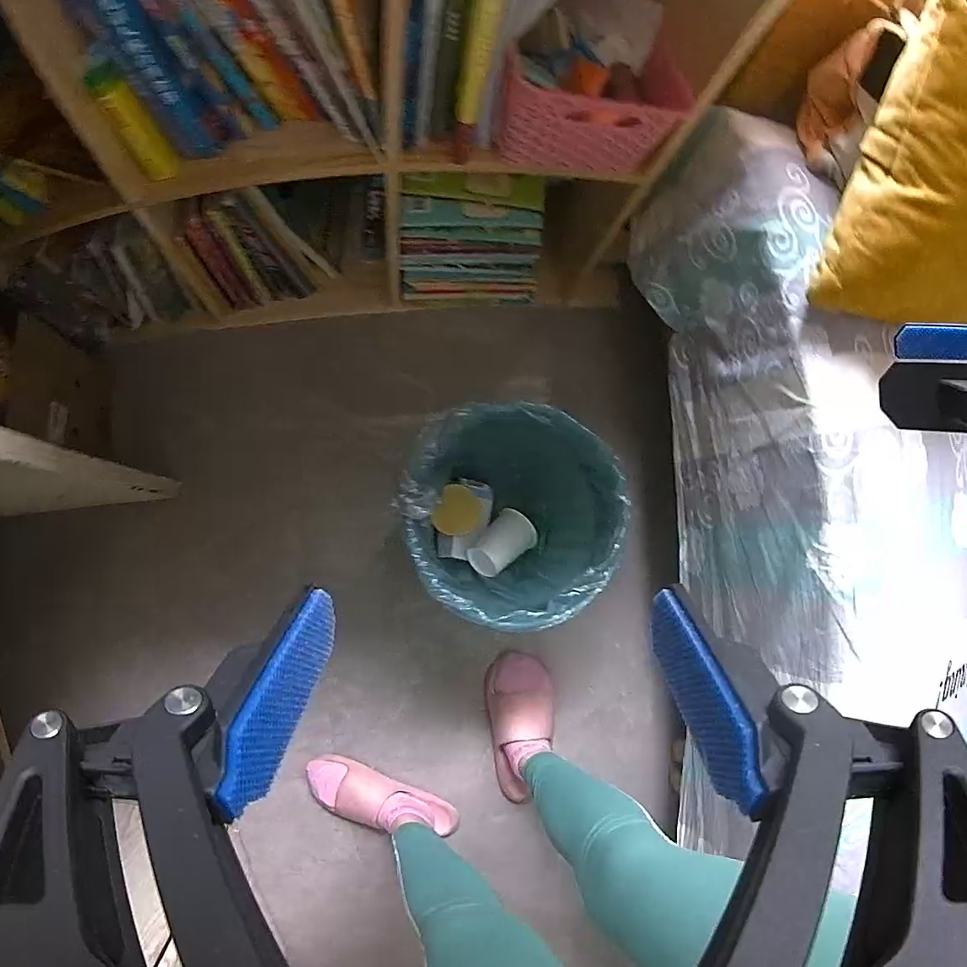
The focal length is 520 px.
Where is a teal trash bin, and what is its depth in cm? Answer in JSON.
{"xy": [559, 592], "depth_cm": 56.0}
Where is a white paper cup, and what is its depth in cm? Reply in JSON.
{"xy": [504, 539], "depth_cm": 72.2}
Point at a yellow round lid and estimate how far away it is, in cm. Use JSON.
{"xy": [458, 507], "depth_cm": 72.3}
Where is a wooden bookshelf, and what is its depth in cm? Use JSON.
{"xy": [398, 152], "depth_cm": 44.4}
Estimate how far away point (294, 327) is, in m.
0.787
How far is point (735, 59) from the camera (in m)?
0.318
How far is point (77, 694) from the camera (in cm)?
61.5
